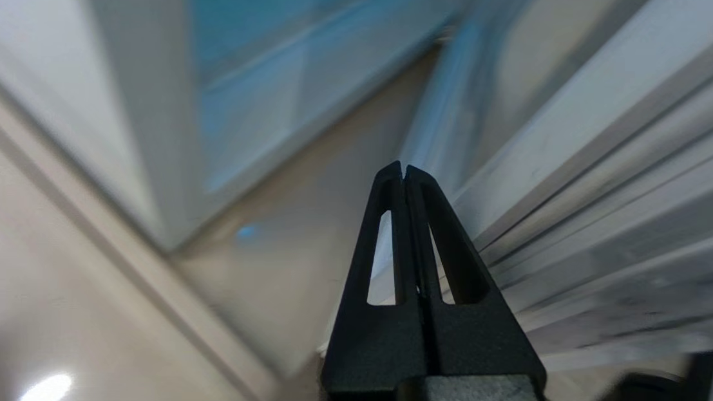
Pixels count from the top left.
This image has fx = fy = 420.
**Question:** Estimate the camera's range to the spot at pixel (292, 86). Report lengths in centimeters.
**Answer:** 32 centimeters.

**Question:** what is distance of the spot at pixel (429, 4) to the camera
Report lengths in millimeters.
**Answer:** 415 millimeters.

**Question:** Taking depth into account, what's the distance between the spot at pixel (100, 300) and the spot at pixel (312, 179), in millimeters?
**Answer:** 170 millimeters.

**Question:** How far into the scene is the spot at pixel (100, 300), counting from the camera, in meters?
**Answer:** 0.27 meters.

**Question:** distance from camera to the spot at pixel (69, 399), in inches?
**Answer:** 10 inches.

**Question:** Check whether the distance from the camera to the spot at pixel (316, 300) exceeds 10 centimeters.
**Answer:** Yes.

